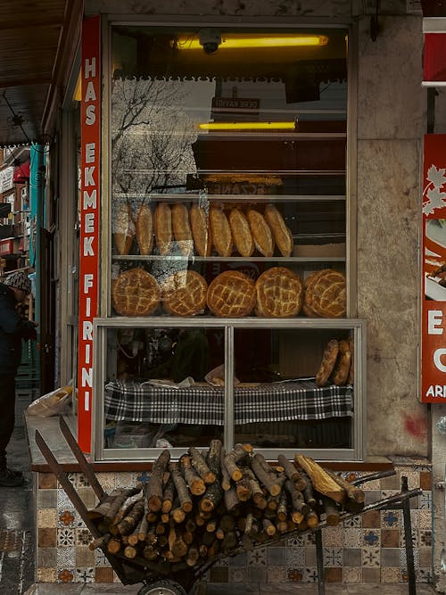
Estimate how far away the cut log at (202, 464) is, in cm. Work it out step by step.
Opposite edges: (189, 448), (212, 484)
Real size ≈ 21.7 cm
Size in the image = √((212 - 189)² + (484 - 448)²) = 43 px
Focal length ≈ 900 px
Depth = focal length · real size / size in the image = 900 · 21.7 / 43 = 454.2 cm
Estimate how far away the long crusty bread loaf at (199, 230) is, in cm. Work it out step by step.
Opposite edges: (197, 204), (204, 257)
Real size ≈ 36.9 cm
Size in the image = √((204 - 197)² + (257 - 204)²) = 53 px
Depth = focal length · real size / size in the image = 900 · 36.9 / 53 = 626.6 cm
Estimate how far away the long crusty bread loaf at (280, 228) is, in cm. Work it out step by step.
Opposite edges: (270, 204), (290, 256)
Real size ≈ 38.6 cm
Size in the image = √((290 - 270)² + (256 - 204)²) = 56 px
Depth = focal length · real size / size in the image = 900 · 38.6 / 56 = 620.4 cm
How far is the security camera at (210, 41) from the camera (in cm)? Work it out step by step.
Opposite edges: (210, 29), (210, 54)
Real size ≈ 17.4 cm
Size in the image = 54 - 29 = 25 px
Depth = focal length · real size / size in the image = 900 · 17.4 / 25 = 626.4 cm
